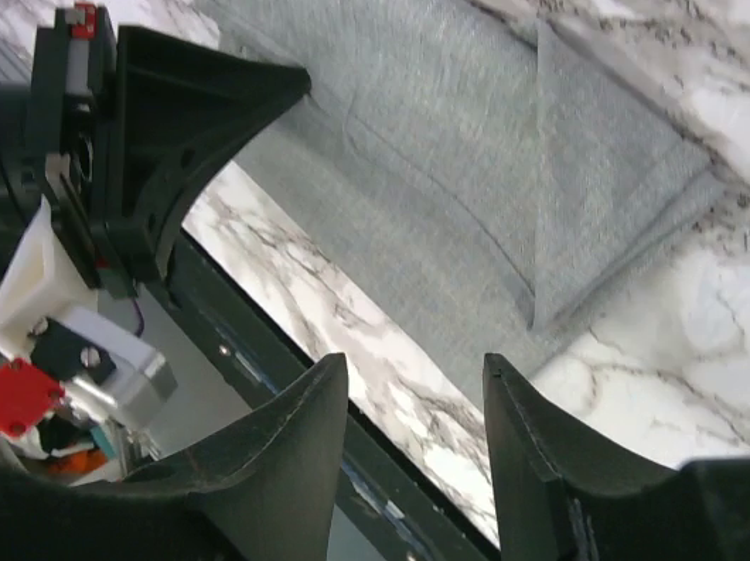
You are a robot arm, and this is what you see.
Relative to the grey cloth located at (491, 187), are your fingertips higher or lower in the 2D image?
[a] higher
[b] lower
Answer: b
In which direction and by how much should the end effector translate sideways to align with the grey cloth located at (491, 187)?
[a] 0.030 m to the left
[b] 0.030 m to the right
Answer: b
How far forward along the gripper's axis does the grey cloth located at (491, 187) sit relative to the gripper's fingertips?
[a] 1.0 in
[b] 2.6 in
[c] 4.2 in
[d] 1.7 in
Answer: c
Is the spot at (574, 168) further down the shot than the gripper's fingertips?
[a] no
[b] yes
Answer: a
